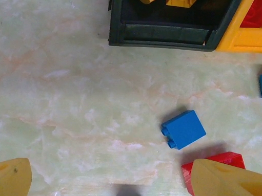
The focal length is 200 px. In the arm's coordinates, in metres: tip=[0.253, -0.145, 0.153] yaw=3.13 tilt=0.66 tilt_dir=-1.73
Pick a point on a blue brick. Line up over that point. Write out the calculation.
Blue brick: at (183, 128)
Spot straight below the gripper: (97, 135)
Error right in the picture ≈ 0.095 m
Error up in the picture ≈ 0.010 m
Picture right, in the arm's axes = (cos(yaw), sin(yaw)) = (cos(3.13), sin(3.13)) = (-1.000, 0.012)
Picture up, in the arm's axes = (-sin(yaw), cos(yaw)) = (-0.012, -1.000)
Move = error right × picture right + error up × picture up = 0.095 × (-1.000, 0.012) + 0.010 × (-0.012, -1.000) = (-0.095, -0.009) m
Target = tip + move = (0.253, -0.145) + (-0.095, -0.009) = (0.158, -0.154) m
Length of the move = √((-0.095)² + (-0.009)²) = 0.095 m
Lined up before moving (within 0.02 m)? 0.095 ≥ 0.02, so no
